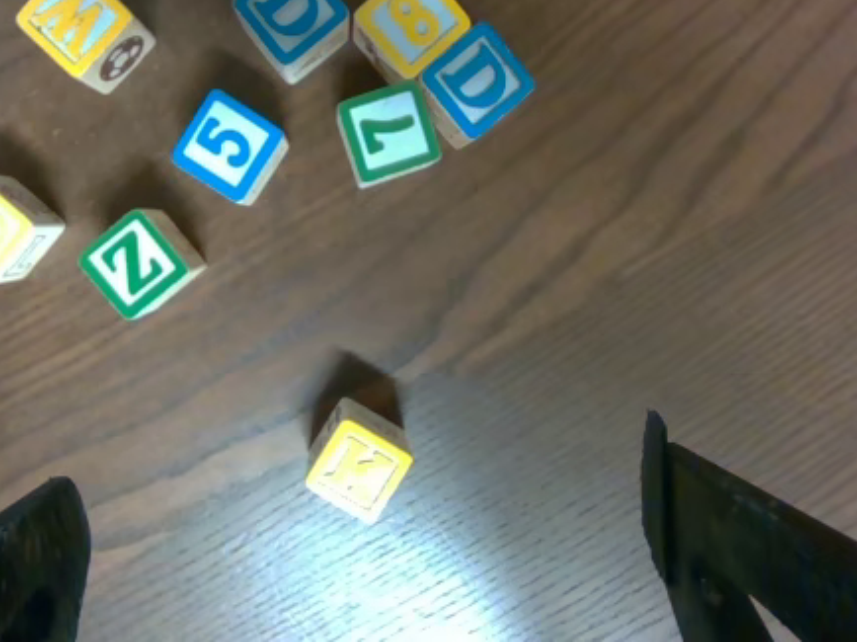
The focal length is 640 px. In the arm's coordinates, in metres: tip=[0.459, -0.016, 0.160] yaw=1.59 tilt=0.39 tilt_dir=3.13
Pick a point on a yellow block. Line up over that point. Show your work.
Yellow block: pixel (72, 16)
Going straight down, the gripper lands at: (340, 353)
Gap right in the image ~ -0.094 m
Gap up in the image ~ 0.122 m
Image right, in the arm's axes = (cos(yaw), sin(yaw)) = (cos(1.59), sin(1.59)) = (-0.019, 1.000)
Image up, in the arm's axes = (-sin(yaw), cos(yaw)) = (-1.000, -0.019)
Move = gap right * image right + gap up * image up = -0.094 * (-0.019, 1.000) + 0.122 * (-1.000, -0.019) = (-0.120, -0.096) m
Goal = tip + move = (0.459, -0.016) + (-0.120, -0.096) = (0.339, -0.112) m
Distance to move = sqrt((-0.120)**2 + (-0.096)**2) = 0.154 m
Lined up to begin with (within 0.02 m)? 0.154 >= 0.02, so no
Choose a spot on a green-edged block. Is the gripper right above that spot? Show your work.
Green-edged block: pixel (384, 119)
Going straight down, the gripper lands at: (340, 353)
Gap right in the image ~ 0.015 m
Gap up in the image ~ 0.088 m
Image right, in the arm's axes = (cos(yaw), sin(yaw)) = (cos(1.59), sin(1.59)) = (-0.019, 1.000)
Image up, in the arm's axes = (-sin(yaw), cos(yaw)) = (-1.000, -0.019)
Move = gap right * image right + gap up * image up = 0.015 * (-0.019, 1.000) + 0.088 * (-1.000, -0.019) = (-0.088, 0.013) m
Goal = tip + move = (0.459, -0.016) + (-0.088, 0.013) = (0.371, -0.003) m
Distance to move = sqrt((-0.088)**2 + 0.013**2) = 0.089 m
Lined up (within 0.02 m)? 0.089 >= 0.02, so no
